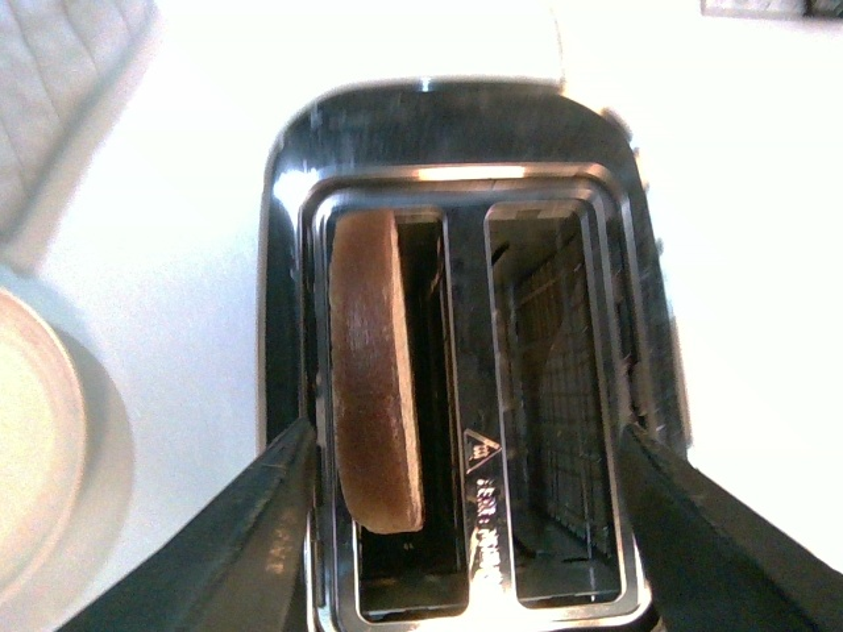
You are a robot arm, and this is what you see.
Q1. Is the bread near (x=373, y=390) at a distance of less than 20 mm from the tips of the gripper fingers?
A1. no

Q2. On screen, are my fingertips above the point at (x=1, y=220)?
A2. no

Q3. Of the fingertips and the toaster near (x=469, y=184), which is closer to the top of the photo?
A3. the toaster near (x=469, y=184)

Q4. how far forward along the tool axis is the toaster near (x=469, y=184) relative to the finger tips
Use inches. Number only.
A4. 5

